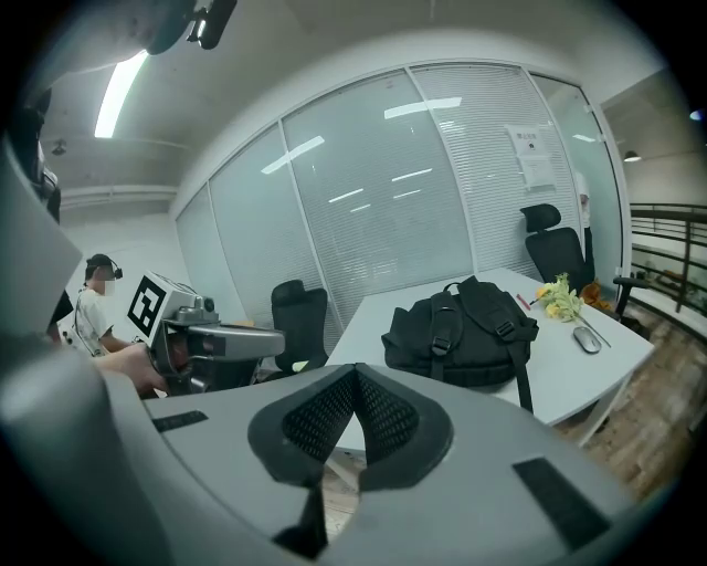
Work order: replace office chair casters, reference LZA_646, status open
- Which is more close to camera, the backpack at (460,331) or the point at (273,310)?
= backpack at (460,331)
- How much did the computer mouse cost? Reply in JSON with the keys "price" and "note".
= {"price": null, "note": "The photo doesn't show what the mouse cost."}
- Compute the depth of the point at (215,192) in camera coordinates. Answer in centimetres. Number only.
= 137.6
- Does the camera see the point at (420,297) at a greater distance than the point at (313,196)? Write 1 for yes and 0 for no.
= 0
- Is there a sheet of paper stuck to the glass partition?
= Yes, there is.
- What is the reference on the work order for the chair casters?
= The reference is LZA_646.
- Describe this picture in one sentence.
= A wide-angle view past a gripper's jaws shows an office with a black bag, flowers and a computer mouse on a white table, office chairs, and a glass partition with blinds behind it.
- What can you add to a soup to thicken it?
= A cornstarch slurry.
